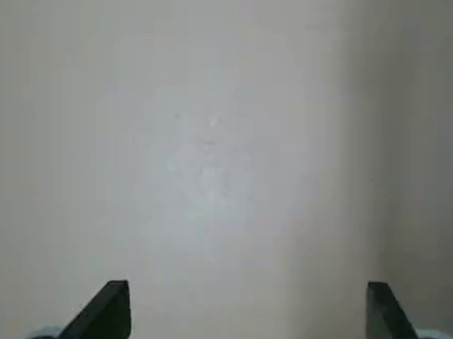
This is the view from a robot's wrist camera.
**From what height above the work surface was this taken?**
563 millimetres

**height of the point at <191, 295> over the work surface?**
0 millimetres

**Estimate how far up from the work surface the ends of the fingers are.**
423 millimetres

